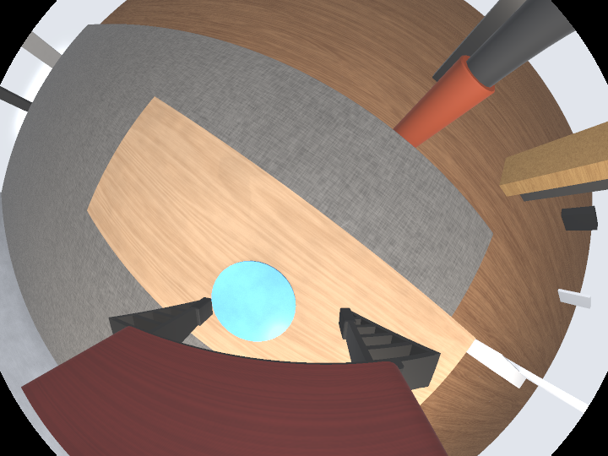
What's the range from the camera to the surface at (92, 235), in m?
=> 0.20
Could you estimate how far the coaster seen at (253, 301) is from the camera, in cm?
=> 20
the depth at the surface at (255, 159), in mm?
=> 212
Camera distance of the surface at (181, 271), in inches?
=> 8
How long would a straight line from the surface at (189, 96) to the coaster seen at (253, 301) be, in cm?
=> 27
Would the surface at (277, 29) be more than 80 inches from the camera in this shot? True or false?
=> False.
